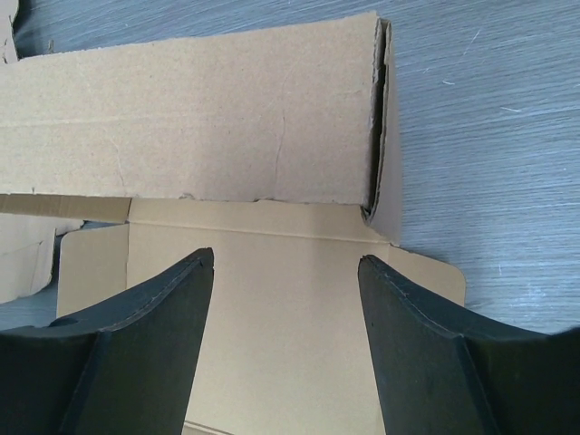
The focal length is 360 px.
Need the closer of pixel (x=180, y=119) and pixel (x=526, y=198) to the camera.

Pixel (x=180, y=119).

